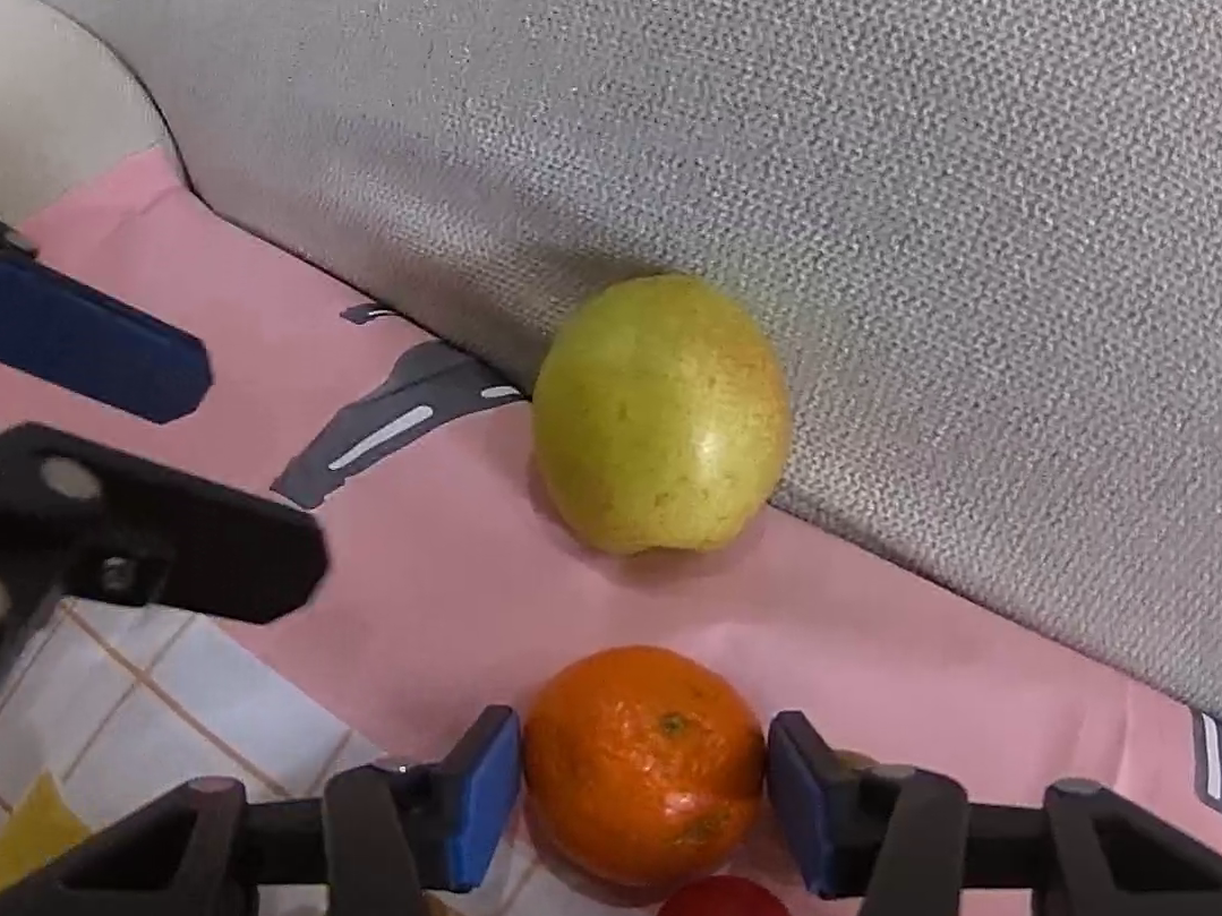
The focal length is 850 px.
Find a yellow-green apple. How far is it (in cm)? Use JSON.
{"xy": [660, 416], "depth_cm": 18.7}
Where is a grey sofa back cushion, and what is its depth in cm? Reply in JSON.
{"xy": [887, 110], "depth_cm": 17.0}
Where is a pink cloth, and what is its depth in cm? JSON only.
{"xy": [434, 563], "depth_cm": 19.9}
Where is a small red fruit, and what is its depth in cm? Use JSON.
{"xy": [725, 905], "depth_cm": 12.9}
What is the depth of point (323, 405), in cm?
22.5
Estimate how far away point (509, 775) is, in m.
0.126
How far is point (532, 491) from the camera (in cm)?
22.1
